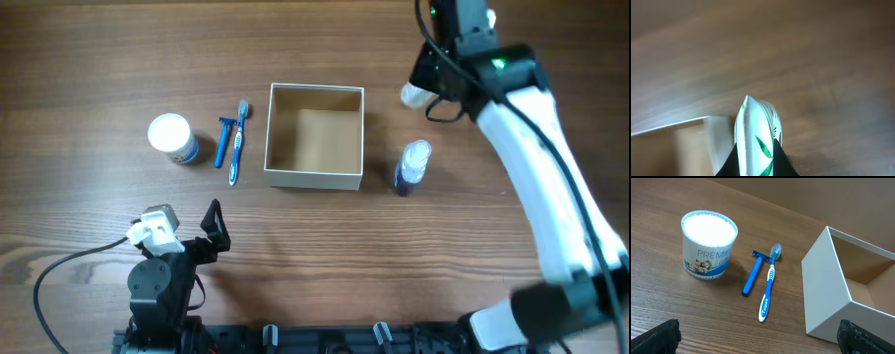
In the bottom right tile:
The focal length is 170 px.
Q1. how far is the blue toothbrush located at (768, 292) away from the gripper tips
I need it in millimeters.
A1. 192 millimeters

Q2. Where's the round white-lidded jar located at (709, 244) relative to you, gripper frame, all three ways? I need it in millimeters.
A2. 67 millimeters left, 6 millimeters up, 143 millimeters forward

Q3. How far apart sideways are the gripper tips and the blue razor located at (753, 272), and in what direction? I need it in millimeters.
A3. 12 millimeters left

